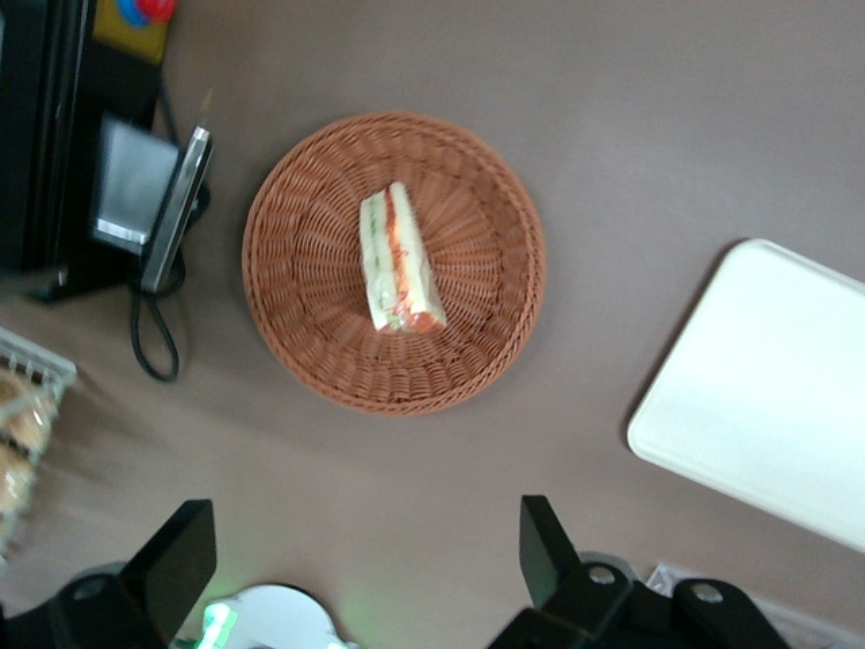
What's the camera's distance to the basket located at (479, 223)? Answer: About 52.9 centimeters from the camera.
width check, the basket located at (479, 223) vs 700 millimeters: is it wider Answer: no
